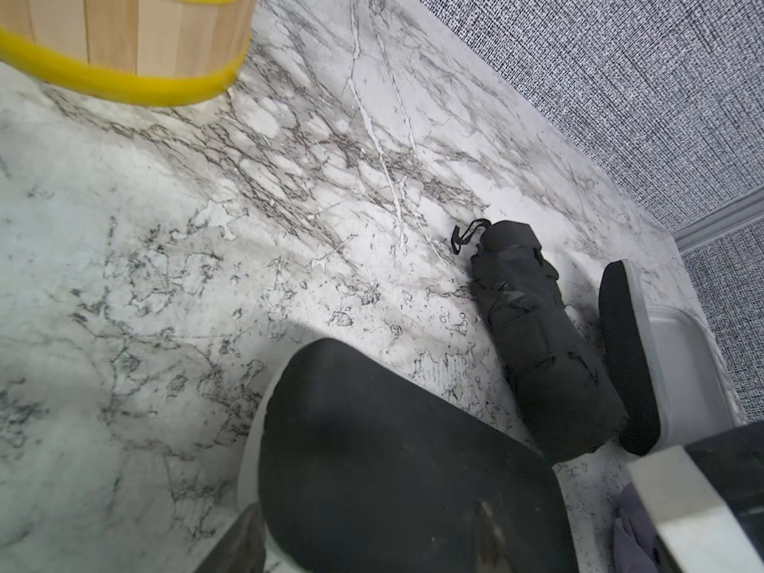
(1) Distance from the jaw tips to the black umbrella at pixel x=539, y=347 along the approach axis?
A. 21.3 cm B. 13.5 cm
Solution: B
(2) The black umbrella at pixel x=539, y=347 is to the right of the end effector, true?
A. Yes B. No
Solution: A
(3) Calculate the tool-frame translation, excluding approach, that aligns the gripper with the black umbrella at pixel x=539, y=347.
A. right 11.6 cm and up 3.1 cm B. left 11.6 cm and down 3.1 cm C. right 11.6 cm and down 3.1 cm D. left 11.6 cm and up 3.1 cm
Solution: C
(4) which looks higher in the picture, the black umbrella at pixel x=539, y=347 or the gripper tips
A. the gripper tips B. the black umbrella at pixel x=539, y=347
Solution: B
